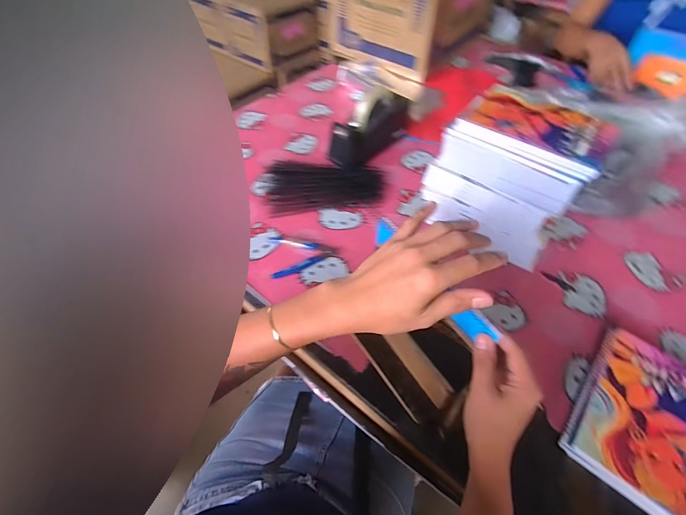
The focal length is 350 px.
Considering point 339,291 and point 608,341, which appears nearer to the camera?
point 339,291

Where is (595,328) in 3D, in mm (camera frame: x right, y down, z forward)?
(386, 108, 528)

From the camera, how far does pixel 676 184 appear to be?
2.490ft

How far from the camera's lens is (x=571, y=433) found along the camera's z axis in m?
0.418

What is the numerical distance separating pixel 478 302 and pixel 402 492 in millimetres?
435

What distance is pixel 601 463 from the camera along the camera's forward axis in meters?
0.394

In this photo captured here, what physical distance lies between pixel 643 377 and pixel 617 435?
97 mm

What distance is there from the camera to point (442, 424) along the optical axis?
44.0cm

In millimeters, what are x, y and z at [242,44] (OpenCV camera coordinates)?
(-619, -1308, 2126)

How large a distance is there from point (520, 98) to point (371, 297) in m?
0.483

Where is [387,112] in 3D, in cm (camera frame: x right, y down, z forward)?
(9.7, -31.8, 76.1)

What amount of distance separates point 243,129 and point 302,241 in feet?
1.330

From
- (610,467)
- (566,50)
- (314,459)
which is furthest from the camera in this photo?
(566,50)

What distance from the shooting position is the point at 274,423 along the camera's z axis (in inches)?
24.55

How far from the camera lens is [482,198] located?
1.871ft

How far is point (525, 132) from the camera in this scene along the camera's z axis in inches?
19.83

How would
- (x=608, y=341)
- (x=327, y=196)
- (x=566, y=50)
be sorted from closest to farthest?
(x=608, y=341), (x=327, y=196), (x=566, y=50)

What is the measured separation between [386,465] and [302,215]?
1.514 ft

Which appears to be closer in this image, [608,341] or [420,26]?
[608,341]

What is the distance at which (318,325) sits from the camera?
0.312 metres

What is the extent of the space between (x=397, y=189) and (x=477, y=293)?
44.6 cm

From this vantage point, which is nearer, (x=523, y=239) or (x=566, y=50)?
(x=523, y=239)

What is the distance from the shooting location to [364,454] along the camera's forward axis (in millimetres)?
566
